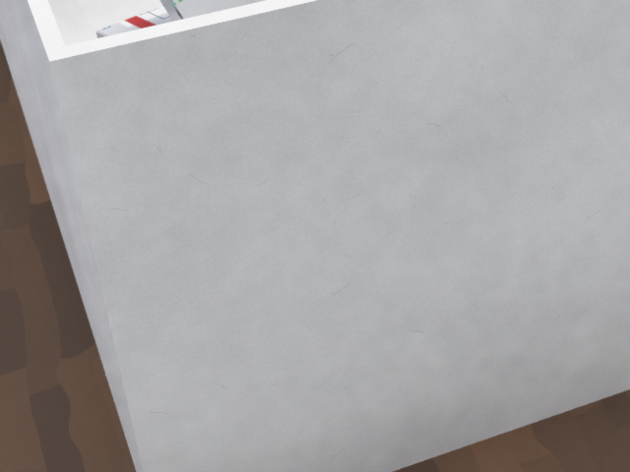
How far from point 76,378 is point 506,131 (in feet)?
0.745

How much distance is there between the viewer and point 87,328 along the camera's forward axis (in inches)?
18.67

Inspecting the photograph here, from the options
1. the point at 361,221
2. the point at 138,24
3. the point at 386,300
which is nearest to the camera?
the point at 361,221

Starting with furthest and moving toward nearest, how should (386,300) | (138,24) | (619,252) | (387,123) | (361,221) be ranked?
(138,24) > (619,252) > (386,300) > (361,221) > (387,123)

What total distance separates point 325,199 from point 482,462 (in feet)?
0.546

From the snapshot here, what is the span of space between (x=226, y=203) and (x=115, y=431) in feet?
0.582

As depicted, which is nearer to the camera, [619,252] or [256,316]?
[256,316]

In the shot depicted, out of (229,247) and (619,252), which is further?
(619,252)

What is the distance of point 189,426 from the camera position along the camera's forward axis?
355 mm

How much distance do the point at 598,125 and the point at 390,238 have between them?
0.070 metres

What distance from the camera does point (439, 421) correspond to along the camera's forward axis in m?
0.410

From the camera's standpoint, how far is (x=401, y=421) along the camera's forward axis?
400 millimetres

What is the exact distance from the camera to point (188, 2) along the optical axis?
47.5cm

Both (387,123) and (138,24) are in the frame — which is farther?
(138,24)

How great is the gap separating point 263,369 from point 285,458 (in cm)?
5.5

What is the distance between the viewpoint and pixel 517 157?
32.4 centimetres

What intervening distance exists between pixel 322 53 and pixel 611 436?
0.769ft

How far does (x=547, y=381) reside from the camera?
41.9 cm

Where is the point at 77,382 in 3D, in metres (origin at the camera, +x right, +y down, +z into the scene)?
(-0.098, 0.060, 0.455)

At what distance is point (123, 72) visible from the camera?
0.252 metres

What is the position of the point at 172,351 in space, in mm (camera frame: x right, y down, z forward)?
(-42, 34, 326)

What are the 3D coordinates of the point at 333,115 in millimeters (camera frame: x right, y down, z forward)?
(5, -31, 285)

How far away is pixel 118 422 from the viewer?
440 mm
